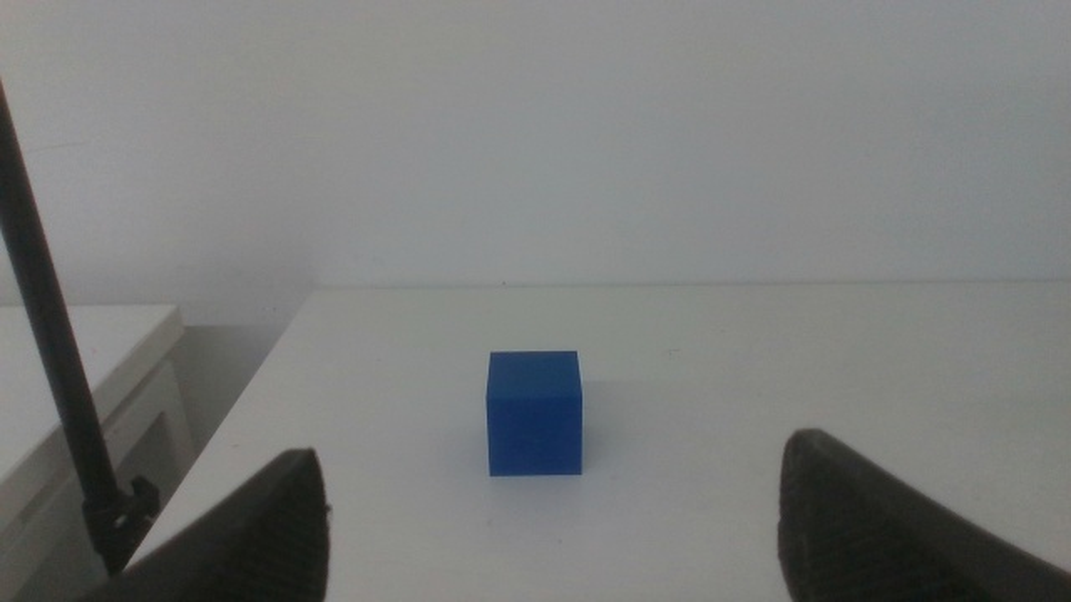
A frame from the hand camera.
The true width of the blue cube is 5 cm.
